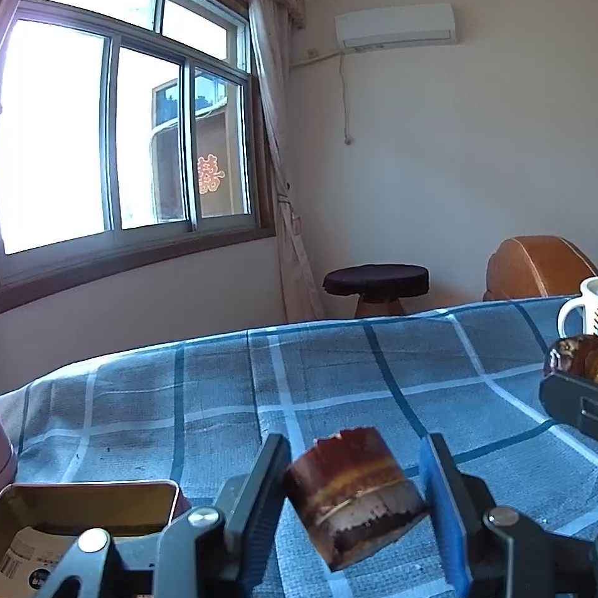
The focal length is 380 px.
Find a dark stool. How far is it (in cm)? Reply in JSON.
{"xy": [380, 283], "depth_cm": 202.5}
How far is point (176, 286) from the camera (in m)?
1.50
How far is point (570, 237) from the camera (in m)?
2.13
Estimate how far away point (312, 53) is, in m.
2.09
